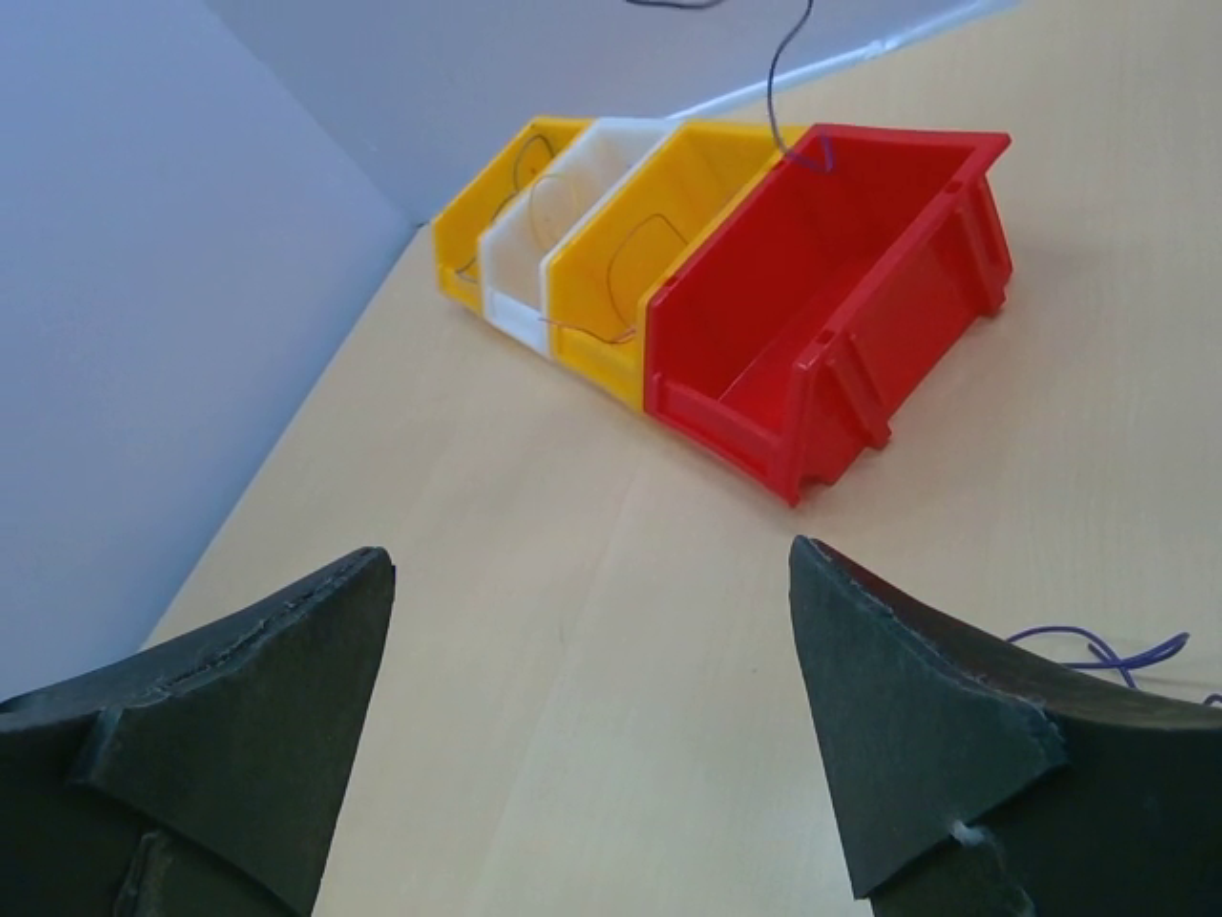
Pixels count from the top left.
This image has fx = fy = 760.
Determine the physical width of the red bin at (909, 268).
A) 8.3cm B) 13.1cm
B
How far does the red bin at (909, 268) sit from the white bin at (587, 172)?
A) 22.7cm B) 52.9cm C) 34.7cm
C
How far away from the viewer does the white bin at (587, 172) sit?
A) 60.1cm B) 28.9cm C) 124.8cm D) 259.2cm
A
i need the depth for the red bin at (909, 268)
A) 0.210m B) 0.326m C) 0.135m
B
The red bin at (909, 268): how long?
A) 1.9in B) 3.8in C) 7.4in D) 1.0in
C
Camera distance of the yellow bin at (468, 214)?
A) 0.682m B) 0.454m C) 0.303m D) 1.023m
A
